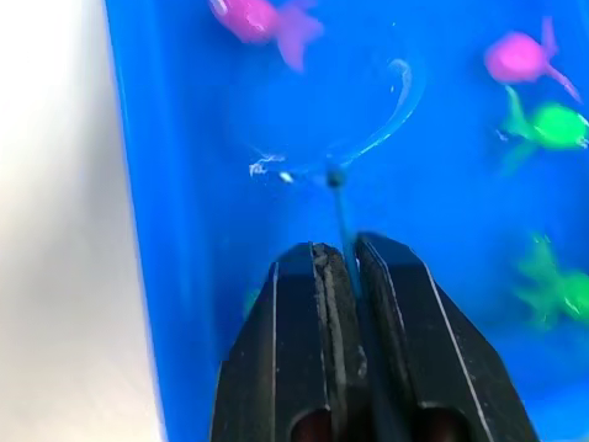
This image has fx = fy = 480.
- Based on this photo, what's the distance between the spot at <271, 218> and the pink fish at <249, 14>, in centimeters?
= 6.2
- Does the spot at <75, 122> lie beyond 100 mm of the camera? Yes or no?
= yes
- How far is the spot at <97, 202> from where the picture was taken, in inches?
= 6.0
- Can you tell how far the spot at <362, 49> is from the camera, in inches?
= 6.6
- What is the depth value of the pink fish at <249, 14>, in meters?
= 0.145
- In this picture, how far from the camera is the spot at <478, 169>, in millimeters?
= 163
